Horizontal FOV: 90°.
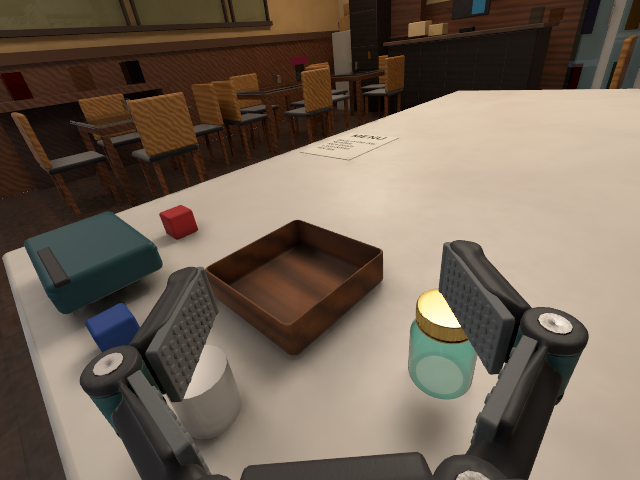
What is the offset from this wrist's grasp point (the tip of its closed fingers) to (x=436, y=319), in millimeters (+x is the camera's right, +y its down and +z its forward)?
(94, 50, 130)

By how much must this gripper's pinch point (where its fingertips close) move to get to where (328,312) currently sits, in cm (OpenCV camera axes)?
(0.8, 7.0, 24.2)

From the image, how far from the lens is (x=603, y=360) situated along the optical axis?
1.038 feet

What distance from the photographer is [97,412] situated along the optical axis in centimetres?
32.6

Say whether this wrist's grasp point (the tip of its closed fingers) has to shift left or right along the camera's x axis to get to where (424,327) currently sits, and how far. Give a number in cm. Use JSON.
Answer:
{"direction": "right", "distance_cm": 8.7}

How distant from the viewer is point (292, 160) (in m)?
1.03

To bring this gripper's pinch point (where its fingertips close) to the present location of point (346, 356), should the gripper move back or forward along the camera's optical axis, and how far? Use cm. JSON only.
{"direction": "forward", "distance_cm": 21.7}

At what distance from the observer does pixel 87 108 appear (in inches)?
132.93

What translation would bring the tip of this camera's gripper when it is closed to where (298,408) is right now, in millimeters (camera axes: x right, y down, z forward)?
(-23, 145, 171)

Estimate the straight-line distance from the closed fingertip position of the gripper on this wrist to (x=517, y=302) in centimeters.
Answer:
6.9

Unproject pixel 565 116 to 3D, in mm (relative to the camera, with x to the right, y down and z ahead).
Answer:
(879, -442, 1149)

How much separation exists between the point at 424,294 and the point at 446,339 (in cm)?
4.4

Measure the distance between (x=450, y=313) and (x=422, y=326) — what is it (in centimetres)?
2.6

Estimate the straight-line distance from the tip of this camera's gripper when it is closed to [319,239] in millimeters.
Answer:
391

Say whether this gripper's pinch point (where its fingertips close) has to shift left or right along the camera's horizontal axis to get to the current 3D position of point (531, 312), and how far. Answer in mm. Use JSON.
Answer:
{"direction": "right", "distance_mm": 57}

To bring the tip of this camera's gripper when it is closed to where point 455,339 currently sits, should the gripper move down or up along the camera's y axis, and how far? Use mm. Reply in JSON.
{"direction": "down", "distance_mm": 66}

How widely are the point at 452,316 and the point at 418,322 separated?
30 millimetres

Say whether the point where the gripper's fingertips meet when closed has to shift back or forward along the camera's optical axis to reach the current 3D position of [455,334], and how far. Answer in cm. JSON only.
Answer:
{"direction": "forward", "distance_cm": 12.3}

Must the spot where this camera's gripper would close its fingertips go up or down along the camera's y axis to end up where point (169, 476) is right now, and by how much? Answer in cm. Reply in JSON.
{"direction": "down", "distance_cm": 3.5}

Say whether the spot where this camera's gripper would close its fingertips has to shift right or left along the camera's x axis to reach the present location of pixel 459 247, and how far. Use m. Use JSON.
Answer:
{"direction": "right", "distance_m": 0.050}
